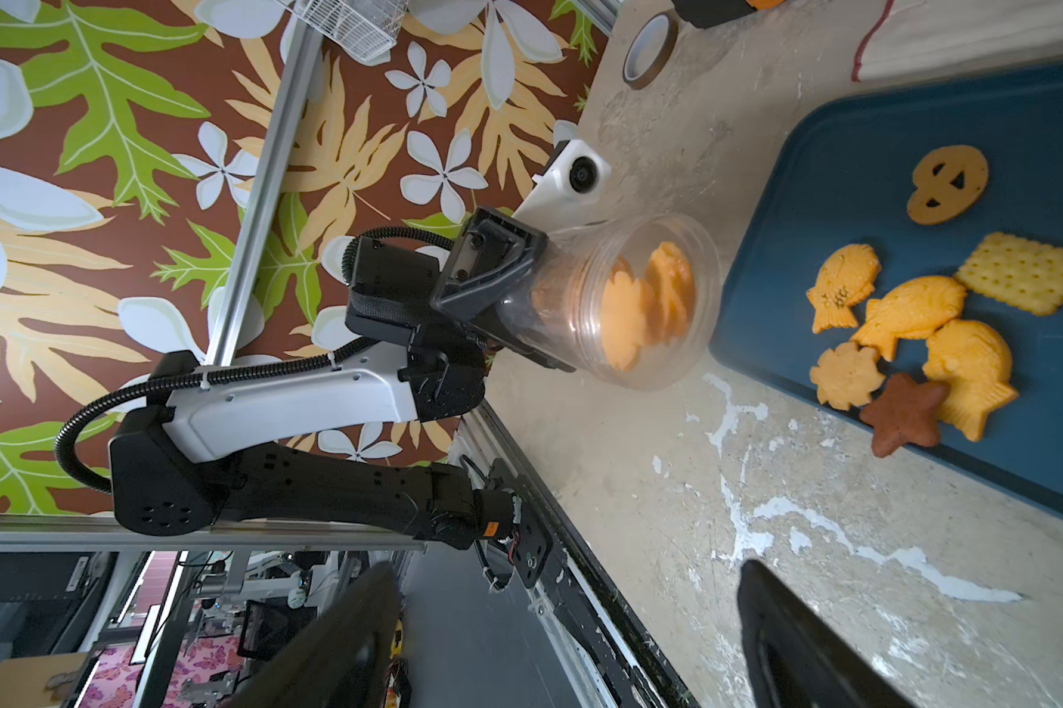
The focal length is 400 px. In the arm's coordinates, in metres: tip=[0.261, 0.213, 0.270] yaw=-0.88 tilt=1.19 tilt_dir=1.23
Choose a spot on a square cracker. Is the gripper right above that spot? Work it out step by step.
Square cracker: at (1028, 274)
Going straight down, the gripper lands at: (915, 579)
Offset right in the picture ≈ 0.098 m
Offset up in the picture ≈ 0.140 m
Picture right, in the arm's axes = (cos(yaw), sin(yaw)) = (cos(-0.88), sin(-0.88)) = (0.637, -0.771)
Picture up, in the arm's axes = (-sin(yaw), cos(yaw)) = (0.771, 0.637)
Move = offset right * picture right + offset up * picture up = 0.098 * (0.637, -0.771) + 0.140 * (0.771, 0.637) = (0.170, 0.014) m
Goal = tip + move = (0.261, 0.213) + (0.170, 0.014) = (0.431, 0.227) m
Distance to move = sqrt(0.170^2 + 0.014^2) = 0.171 m
Lined up (within 0.02 m)? 0.171 >= 0.02, so no
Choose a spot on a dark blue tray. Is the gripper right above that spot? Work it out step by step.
Dark blue tray: at (858, 152)
Going straight down, the gripper lands at: (915, 579)
Offset right in the picture ≈ 0.052 m, after correcting for the viewing angle (in raw pixels, the point is left of the landing spot)
Offset up in the picture ≈ 0.278 m
Picture right, in the arm's axes = (cos(yaw), sin(yaw)) = (cos(-0.88), sin(-0.88)) = (0.637, -0.771)
Picture up, in the arm's axes = (-sin(yaw), cos(yaw)) = (0.771, 0.637)
Move = offset right * picture right + offset up * picture up = 0.052 * (0.637, -0.771) + 0.278 * (0.771, 0.637) = (0.247, 0.137) m
Goal = tip + move = (0.261, 0.213) + (0.247, 0.137) = (0.508, 0.350) m
Distance to move = sqrt(0.247^2 + 0.137^2) = 0.282 m
Lined up (within 0.02 m)? 0.282 >= 0.02, so no
